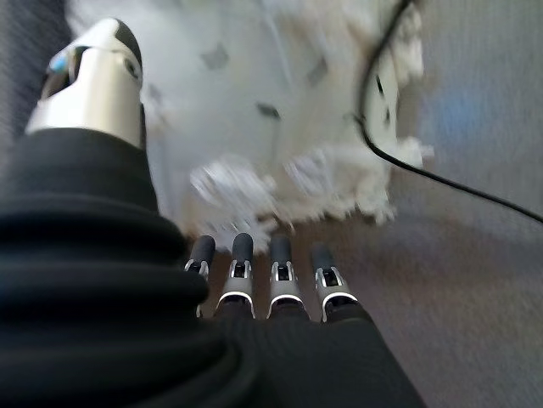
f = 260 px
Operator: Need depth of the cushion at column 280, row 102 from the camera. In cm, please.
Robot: Approximately 19 centimeters.
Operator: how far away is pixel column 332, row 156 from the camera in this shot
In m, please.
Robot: 0.23 meters or so.
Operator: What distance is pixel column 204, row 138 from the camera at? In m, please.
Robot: About 0.17 meters.
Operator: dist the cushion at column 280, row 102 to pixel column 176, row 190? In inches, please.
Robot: Around 4 inches, point to point.
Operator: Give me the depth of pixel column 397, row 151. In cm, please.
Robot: About 30 centimeters.
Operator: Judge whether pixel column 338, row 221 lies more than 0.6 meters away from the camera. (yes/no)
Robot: No
